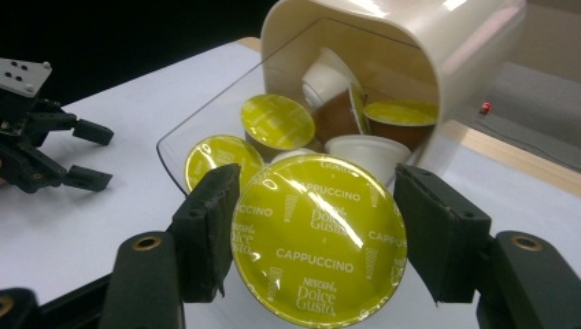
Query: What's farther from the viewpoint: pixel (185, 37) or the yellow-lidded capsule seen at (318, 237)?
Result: pixel (185, 37)
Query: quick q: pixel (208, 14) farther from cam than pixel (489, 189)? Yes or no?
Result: yes
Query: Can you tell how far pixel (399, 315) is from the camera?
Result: 24.7 centimeters
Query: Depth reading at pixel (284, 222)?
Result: 8.6 centimeters
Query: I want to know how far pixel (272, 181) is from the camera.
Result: 9.0 centimeters
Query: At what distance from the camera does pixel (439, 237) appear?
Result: 7.4 centimeters
